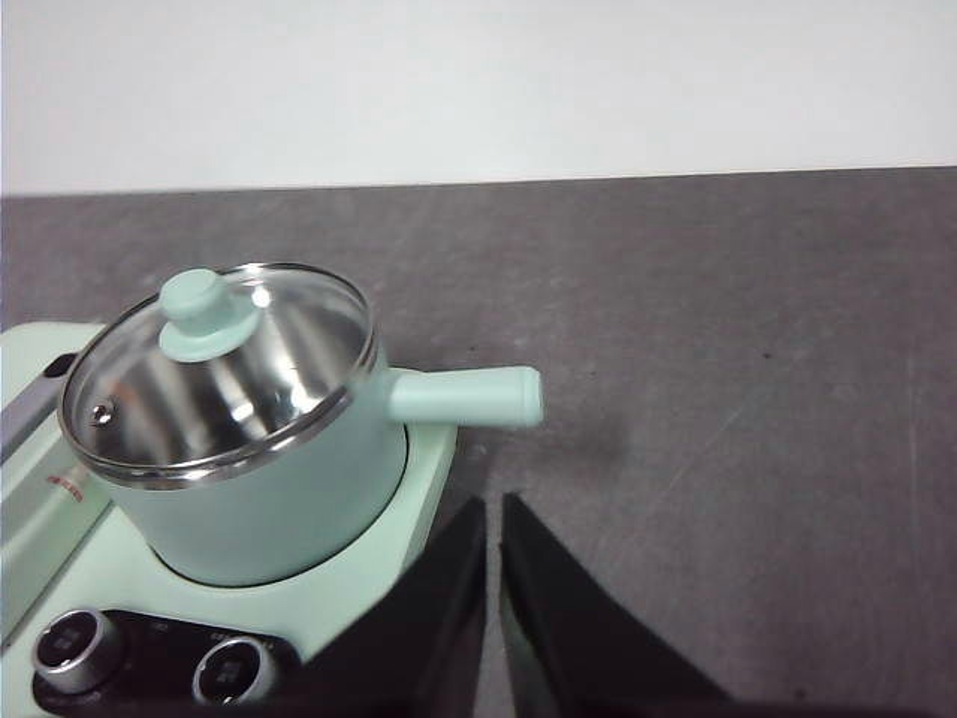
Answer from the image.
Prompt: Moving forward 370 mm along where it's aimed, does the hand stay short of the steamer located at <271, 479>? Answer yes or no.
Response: No

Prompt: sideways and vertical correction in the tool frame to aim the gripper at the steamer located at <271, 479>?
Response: 0.10 m left, 0.09 m down

